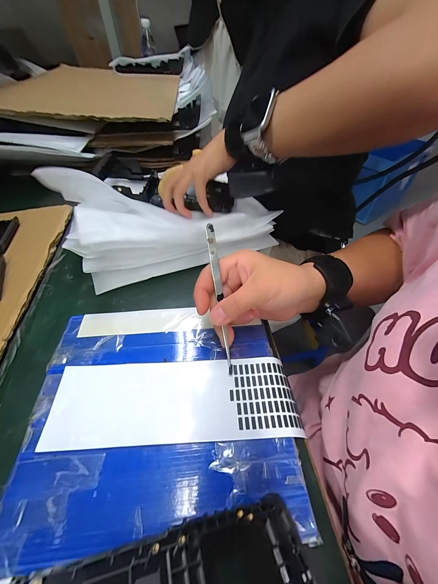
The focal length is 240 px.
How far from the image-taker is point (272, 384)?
0.211 metres

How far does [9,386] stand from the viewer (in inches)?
8.58

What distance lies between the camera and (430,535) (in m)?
0.123

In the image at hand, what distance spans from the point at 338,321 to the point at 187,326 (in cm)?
14.8

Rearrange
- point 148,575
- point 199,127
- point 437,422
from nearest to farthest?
point 148,575 < point 437,422 < point 199,127

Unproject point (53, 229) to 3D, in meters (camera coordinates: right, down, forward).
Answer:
(-0.261, -0.099, 0.379)

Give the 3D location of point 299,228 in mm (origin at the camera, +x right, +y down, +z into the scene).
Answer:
(145, -115, 435)

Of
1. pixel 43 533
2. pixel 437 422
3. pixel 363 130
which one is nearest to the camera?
pixel 437 422

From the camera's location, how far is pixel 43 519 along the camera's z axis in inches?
6.08

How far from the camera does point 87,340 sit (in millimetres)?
243

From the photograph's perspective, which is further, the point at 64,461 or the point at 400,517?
the point at 64,461

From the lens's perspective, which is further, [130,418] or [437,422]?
[130,418]

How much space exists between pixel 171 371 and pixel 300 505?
134 millimetres

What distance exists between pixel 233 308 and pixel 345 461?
142 millimetres

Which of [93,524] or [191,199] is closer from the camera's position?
[93,524]

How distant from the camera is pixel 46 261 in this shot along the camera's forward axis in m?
0.322

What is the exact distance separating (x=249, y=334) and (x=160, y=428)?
4.65 inches

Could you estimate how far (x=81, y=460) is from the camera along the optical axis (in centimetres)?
17.5

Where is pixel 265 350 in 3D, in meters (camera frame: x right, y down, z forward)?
(0.046, 0.058, 0.239)

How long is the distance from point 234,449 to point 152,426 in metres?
0.066

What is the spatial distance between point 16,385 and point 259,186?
0.340 meters

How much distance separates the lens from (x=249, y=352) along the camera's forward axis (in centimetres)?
23.5

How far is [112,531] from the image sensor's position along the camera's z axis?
153 millimetres
